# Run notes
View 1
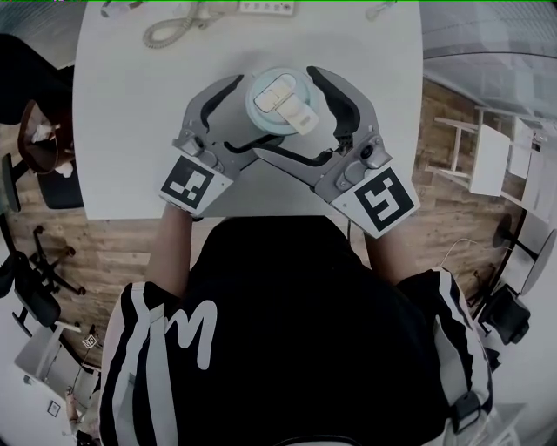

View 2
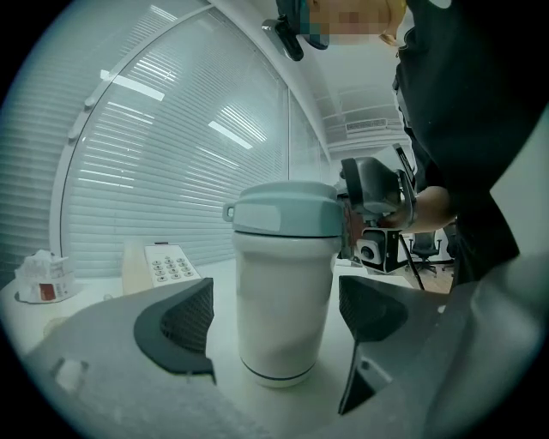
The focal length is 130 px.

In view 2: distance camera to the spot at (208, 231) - 1.5 ft
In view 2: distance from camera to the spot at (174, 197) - 1.2 ft
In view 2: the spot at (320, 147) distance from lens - 6.9 ft
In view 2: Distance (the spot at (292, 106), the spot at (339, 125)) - 7.1 ft
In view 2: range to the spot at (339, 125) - 8.2 ft
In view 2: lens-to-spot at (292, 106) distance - 3.7 ft
